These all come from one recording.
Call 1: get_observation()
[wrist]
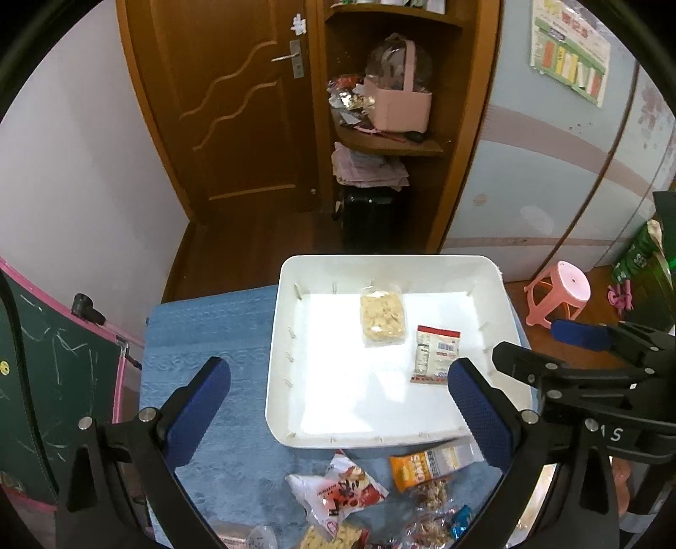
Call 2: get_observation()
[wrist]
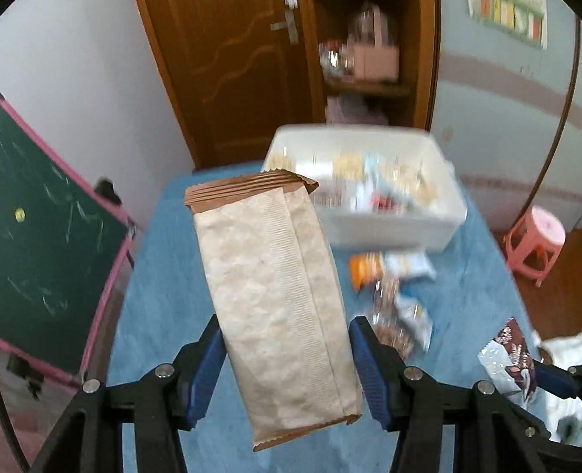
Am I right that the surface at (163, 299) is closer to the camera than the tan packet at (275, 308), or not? Nope
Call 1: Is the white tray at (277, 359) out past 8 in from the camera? Yep
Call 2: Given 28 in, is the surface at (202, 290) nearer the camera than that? Yep
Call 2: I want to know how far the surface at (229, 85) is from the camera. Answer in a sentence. The surface at (229, 85) has a depth from the camera of 52.7 in.
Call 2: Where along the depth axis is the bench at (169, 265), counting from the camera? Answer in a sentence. In camera coordinates, the bench at (169, 265) has a depth of 16.1 in.
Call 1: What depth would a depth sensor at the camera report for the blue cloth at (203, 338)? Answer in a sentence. The camera's distance to the blue cloth at (203, 338) comes out to 14.9 in.
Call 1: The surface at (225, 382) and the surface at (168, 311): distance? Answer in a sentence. The estimated distance from the surface at (168, 311) to the surface at (225, 382) is 15.9 in.
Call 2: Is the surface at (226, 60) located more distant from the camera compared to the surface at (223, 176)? Yep
